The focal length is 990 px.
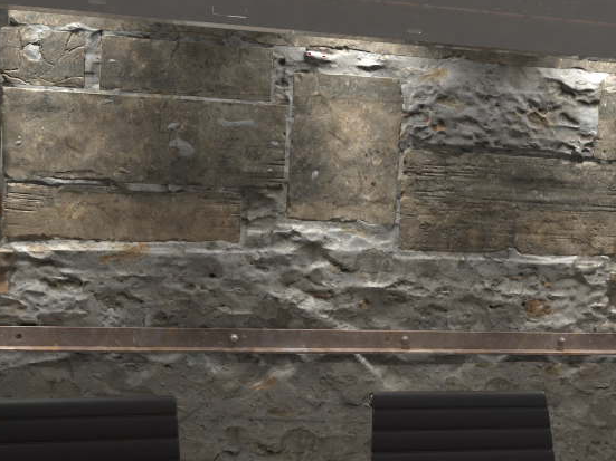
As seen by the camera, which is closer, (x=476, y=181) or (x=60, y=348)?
(x=60, y=348)

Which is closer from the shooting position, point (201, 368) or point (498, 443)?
point (498, 443)

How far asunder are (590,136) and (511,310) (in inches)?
25.7

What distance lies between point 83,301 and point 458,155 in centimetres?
128

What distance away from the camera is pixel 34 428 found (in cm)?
224

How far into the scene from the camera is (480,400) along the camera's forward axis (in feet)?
8.27

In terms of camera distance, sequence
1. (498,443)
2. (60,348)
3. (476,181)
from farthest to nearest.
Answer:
(476,181)
(60,348)
(498,443)

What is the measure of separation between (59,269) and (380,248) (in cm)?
100

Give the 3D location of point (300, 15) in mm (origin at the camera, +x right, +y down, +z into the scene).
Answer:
(-12, -344, 1575)

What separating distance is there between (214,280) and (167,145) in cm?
44

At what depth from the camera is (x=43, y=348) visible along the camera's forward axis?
2995 mm

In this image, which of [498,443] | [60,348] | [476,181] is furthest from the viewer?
[476,181]

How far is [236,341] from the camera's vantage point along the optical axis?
313cm

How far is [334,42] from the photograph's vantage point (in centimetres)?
314

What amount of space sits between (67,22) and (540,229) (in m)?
1.66

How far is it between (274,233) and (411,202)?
0.47 metres

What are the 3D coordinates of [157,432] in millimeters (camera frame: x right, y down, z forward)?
(-344, 463, 2310)

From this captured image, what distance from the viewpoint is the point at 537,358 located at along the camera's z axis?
132 inches

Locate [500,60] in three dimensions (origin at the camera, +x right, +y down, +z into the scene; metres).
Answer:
(0.64, -0.57, 3.25)

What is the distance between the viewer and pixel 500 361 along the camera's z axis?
3344 millimetres

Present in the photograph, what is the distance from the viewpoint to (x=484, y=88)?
3.23 m

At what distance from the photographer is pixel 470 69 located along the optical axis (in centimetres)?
323

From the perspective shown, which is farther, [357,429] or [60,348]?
[357,429]
